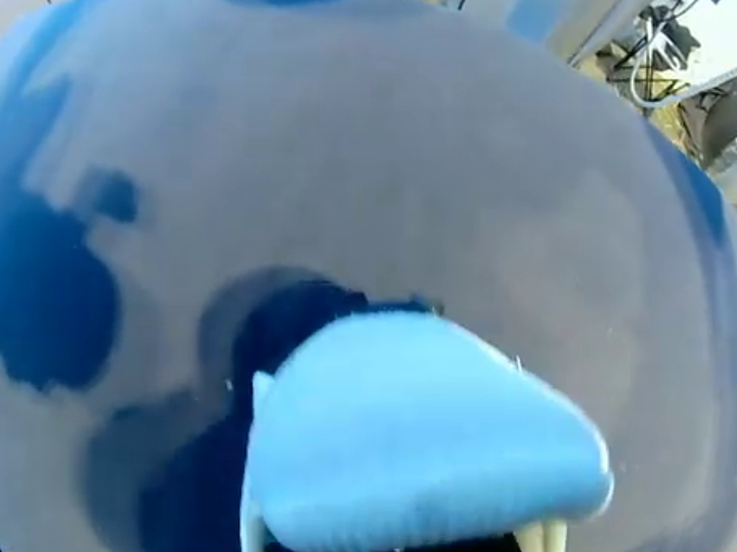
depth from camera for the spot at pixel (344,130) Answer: About 16.8 centimeters.
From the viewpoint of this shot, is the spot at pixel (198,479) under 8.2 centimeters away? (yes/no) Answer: No.
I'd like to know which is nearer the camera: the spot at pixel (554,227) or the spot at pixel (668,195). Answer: The spot at pixel (554,227).
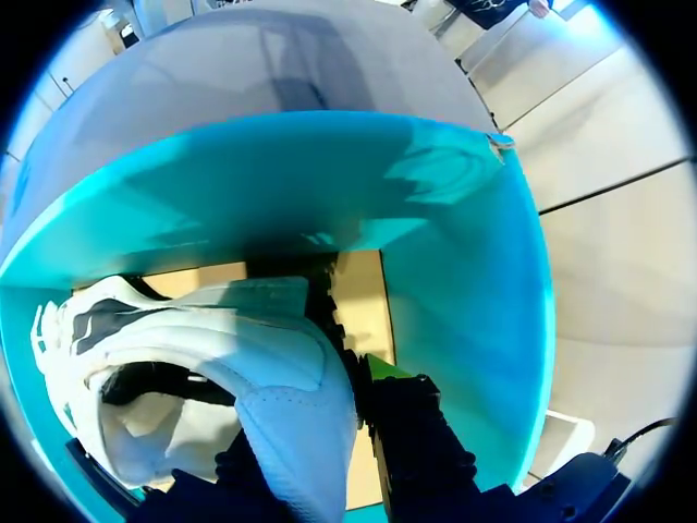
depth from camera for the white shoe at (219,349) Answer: About 6.7 centimeters.
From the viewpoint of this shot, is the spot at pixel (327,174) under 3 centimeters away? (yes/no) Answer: No.
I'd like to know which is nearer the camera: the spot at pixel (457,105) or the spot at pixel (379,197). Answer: The spot at pixel (379,197).
